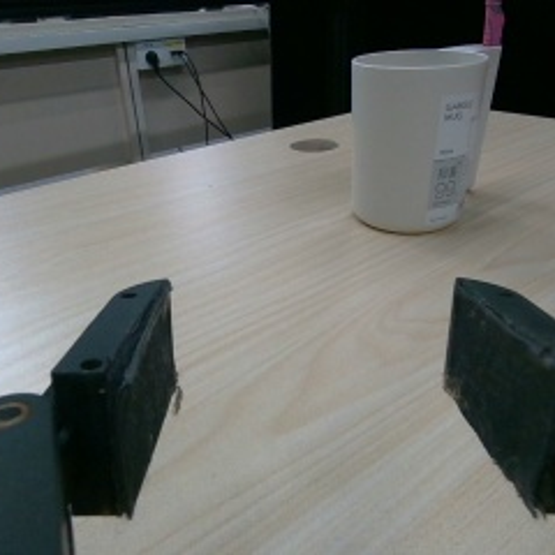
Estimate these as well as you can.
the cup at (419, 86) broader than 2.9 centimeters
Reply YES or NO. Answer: YES
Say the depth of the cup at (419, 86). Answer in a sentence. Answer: The cup at (419, 86) lies at roughly 26.0 centimeters from the camera.
